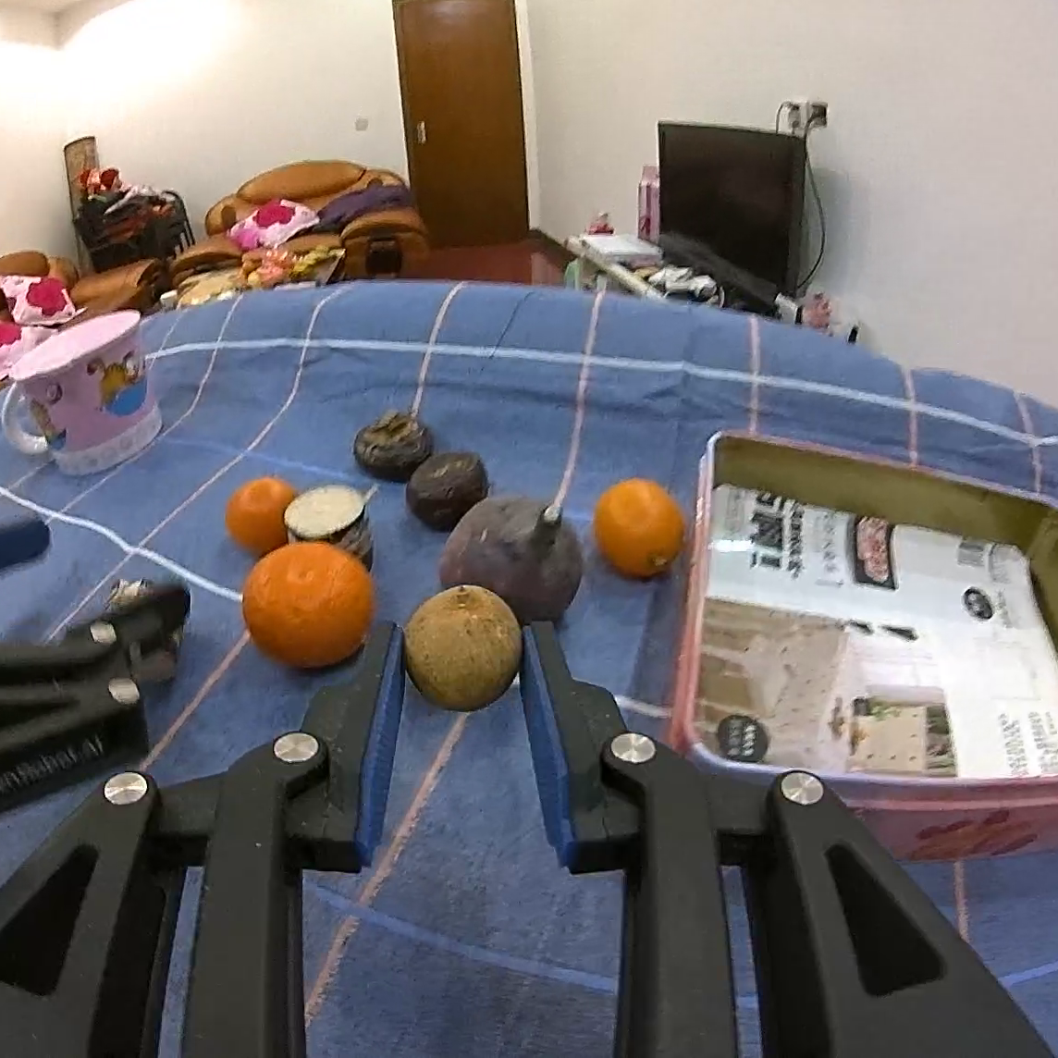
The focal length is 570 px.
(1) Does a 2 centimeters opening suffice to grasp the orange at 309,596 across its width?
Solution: No
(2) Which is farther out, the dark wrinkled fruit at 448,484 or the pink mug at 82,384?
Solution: The pink mug
